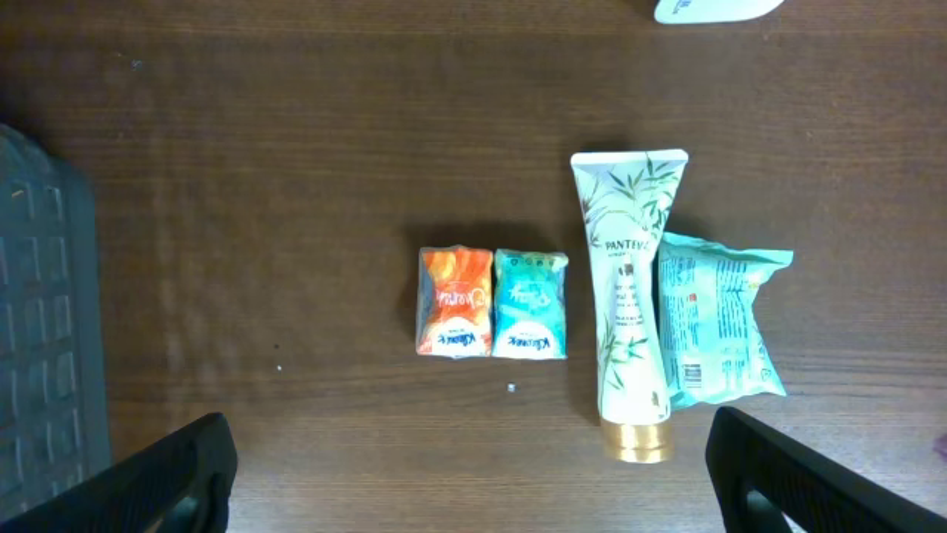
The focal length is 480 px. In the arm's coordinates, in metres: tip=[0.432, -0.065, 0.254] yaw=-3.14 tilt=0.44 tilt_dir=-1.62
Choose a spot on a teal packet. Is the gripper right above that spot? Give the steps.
Teal packet: at (530, 271)
Spot straight below the gripper: (464, 311)
Gap right in the image ≈ 0.044 m
Gap up in the image ≈ 0.028 m
Image right, in the arm's axes = (cos(yaw), sin(yaw)) = (cos(-3.14), sin(-3.14)) = (-1.000, -0.002)
Image up, in the arm's axes = (-sin(yaw), cos(yaw)) = (0.002, -1.000)
Move = gap right * image right + gap up * image up = 0.044 * (-1.000, -0.002) + 0.028 * (0.002, -1.000) = (-0.044, -0.028) m
Target = tip + move = (0.432, -0.065) + (-0.044, -0.028) = (0.388, -0.093) m
Length of the move = sqrt((-0.044)^2 + (-0.028)^2) = 0.052 m
Lined up (within 0.02 m)? 0.052 >= 0.02, so no
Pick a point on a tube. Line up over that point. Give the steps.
Tube: at (626, 179)
Spot straight below the gripper: (464, 311)
Gap right in the image ≈ 0.107 m
Gap up in the image ≈ 0.091 m
Image right, in the arm's axes = (cos(yaw), sin(yaw)) = (cos(-3.14), sin(-3.14)) = (-1.000, -0.002)
Image up, in the arm's axes = (-sin(yaw), cos(yaw)) = (0.002, -1.000)
Move = gap right * image right + gap up * image up = 0.107 * (-1.000, -0.002) + 0.091 * (0.002, -1.000) = (-0.107, -0.091) m
Target = tip + move = (0.432, -0.065) + (-0.107, -0.091) = (0.325, -0.156) m
Length of the move = sqrt((-0.107)^2 + (-0.091)^2) = 0.140 m
Lined up already (within 0.02 m)? 0.140 >= 0.02, so no
